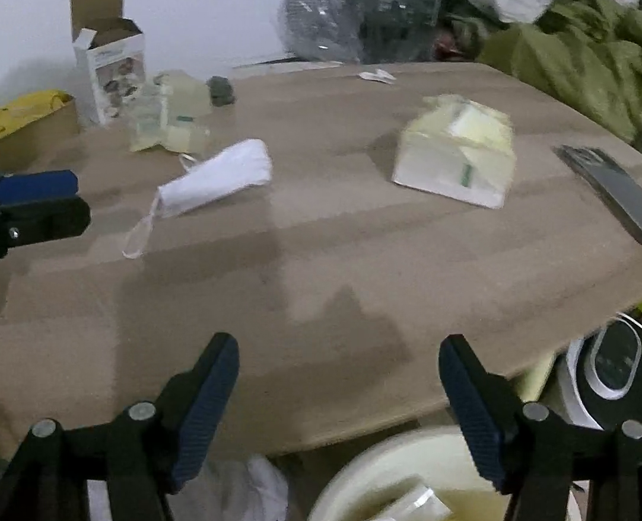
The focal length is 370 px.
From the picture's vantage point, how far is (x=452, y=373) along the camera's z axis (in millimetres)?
99

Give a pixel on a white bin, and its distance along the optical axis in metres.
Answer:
(326, 515), 0.226 metres

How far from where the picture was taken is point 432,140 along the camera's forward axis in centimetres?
25.7

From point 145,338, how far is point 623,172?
476 mm

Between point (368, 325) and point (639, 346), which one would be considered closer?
point (368, 325)

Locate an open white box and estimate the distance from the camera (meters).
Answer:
(112, 65), 0.398 meters

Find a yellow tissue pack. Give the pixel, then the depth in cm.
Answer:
[456, 160], 25.5 cm

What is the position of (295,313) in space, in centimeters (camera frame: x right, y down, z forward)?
(-1.5, 3.0, 20.6)

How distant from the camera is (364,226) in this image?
0.850 ft

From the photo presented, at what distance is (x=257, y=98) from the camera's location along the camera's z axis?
18.79 inches

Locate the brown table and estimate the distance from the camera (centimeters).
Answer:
(331, 249), 24.3 centimeters

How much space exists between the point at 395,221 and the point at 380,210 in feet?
0.056

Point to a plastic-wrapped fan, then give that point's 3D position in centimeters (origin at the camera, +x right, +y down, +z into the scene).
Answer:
(349, 6), at (5.8, -56.0, 65.7)

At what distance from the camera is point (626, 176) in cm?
28.6

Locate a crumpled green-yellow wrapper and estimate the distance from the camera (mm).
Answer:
(168,124), 328 mm

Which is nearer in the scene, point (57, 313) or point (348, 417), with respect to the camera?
point (348, 417)

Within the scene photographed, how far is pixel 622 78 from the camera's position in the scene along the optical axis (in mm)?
417

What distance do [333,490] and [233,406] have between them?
0.452ft

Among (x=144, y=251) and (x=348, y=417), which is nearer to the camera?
(x=348, y=417)

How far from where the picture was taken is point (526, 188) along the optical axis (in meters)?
0.287

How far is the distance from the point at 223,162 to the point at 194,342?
0.167 meters

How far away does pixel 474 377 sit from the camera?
0.289 feet

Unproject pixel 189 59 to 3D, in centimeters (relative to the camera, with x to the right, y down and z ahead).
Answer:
(-31.9, -47.1, 72.7)
